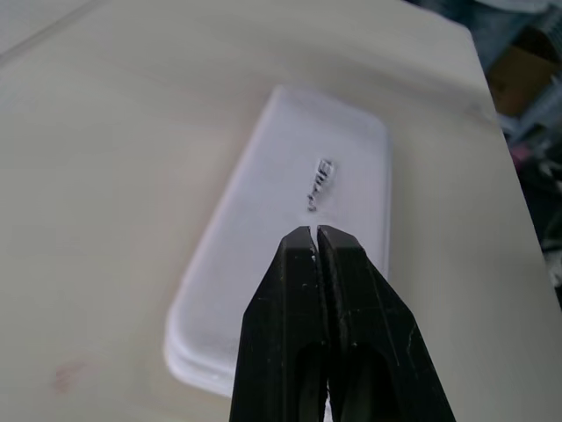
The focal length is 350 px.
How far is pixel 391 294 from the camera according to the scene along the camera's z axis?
6.7 centimetres

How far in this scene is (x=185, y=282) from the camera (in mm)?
156

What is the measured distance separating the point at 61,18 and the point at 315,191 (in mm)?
253

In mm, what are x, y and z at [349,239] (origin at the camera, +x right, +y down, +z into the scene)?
(16, 6, 82)

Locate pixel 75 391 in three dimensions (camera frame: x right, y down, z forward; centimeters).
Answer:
(-7.8, 6.9, 13.1)

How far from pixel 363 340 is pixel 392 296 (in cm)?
1.3

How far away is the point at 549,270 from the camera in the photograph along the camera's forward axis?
25.9 centimetres

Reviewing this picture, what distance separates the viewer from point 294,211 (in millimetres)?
194

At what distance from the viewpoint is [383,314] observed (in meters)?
0.063

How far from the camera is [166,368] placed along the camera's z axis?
141mm

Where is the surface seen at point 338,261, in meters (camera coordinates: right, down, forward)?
(0.012, 0.010, 0.073)

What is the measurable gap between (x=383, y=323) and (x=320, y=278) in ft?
0.061

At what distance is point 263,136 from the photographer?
0.226 meters

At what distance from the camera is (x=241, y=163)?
206 mm

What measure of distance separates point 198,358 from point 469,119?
0.364 meters

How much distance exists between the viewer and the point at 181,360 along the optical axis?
0.472ft

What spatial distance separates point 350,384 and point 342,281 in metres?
0.018

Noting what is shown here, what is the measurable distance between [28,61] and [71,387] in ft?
0.723
